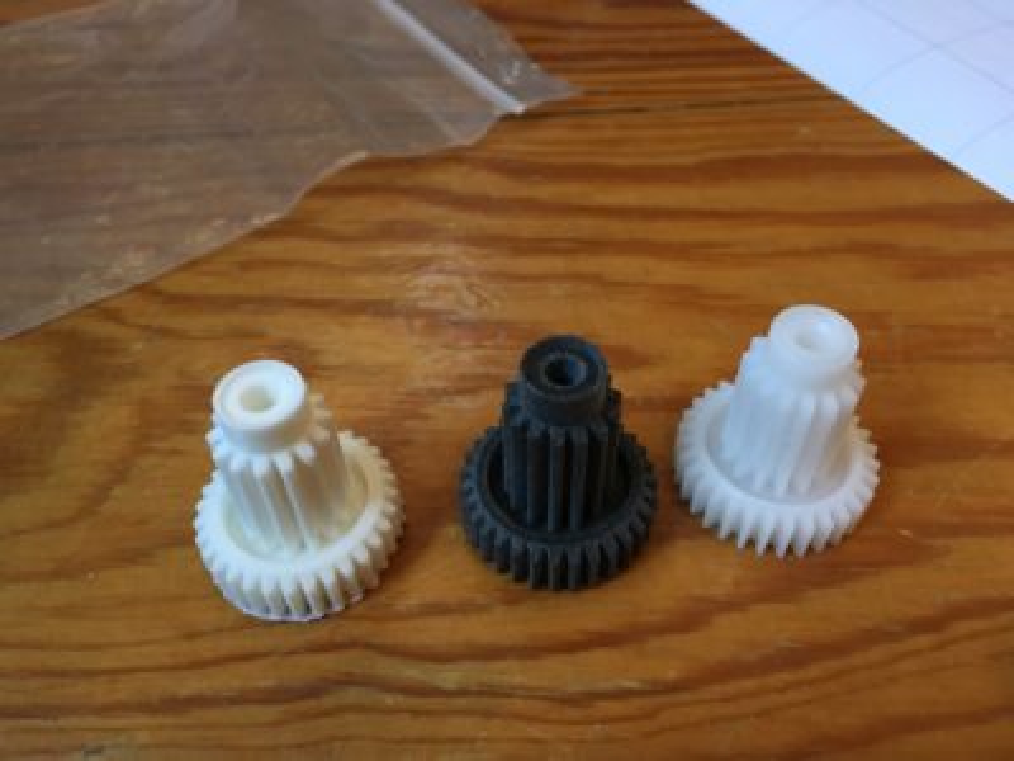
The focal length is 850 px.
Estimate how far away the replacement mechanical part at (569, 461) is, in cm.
14.5
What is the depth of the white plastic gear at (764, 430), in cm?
14.8
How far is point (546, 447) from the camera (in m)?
0.128
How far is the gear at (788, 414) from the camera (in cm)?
14.8
